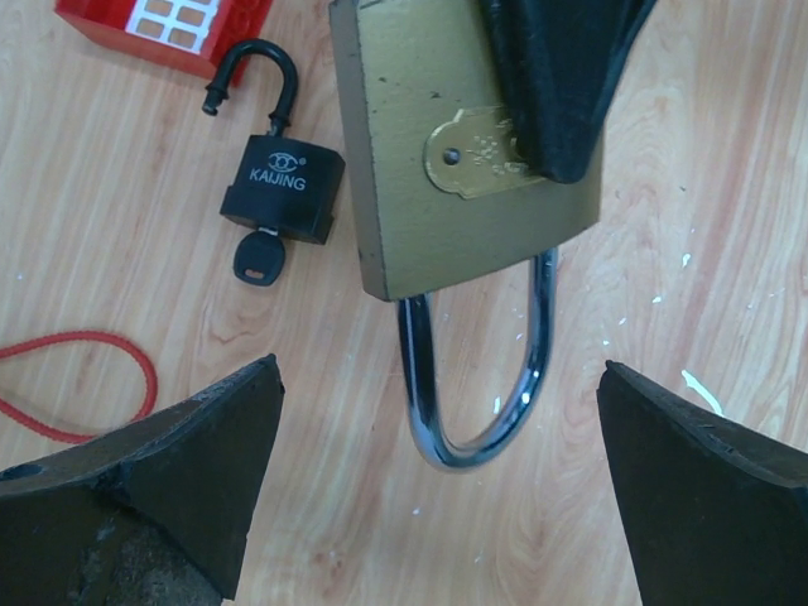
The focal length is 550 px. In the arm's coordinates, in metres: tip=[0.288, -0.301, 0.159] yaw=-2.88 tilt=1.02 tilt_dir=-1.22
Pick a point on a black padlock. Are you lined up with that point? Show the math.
Black padlock: pixel (284, 190)
Where the gripper would land, going straight down: (440, 372)
Error right in the image: about -0.098 m
Error up in the image: about 0.091 m
Image right, in the arm's axes = (cos(yaw), sin(yaw)) = (cos(-2.88), sin(-2.88)) = (-0.966, -0.259)
Image up, in the arm's axes = (-sin(yaw), cos(yaw)) = (0.259, -0.966)
Move = error right * image right + error up * image up = -0.098 * (-0.966, -0.259) + 0.091 * (0.259, -0.966) = (0.118, -0.063) m
Goal = tip + move = (0.288, -0.301) + (0.118, -0.063) = (0.406, -0.364) m
Distance to move = sqrt(0.118^2 + (-0.063)^2) = 0.134 m
Lined up (within 0.02 m)? 0.134 >= 0.02, so no
